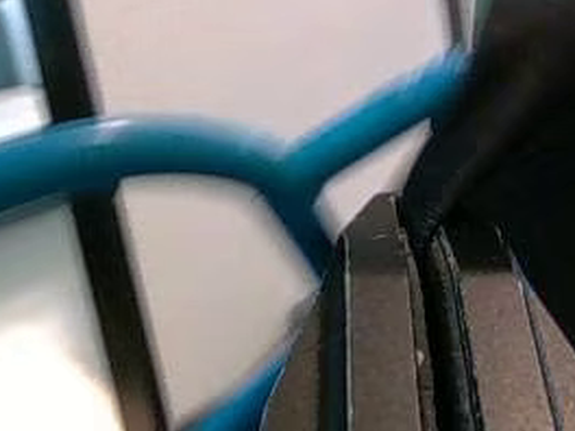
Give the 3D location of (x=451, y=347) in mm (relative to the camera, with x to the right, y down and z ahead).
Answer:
(15, 12, 80)

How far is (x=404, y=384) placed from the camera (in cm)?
7.5

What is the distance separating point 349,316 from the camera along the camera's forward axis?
0.273 feet

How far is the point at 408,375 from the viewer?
0.08m

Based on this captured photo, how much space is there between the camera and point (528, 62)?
0.10 meters

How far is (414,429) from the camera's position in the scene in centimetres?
7.2

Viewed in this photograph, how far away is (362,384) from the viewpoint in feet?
0.25

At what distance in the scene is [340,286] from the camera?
0.293 ft

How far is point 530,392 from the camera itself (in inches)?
2.97

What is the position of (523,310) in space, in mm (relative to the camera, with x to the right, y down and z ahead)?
(22, 9, 83)

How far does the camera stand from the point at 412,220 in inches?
3.84
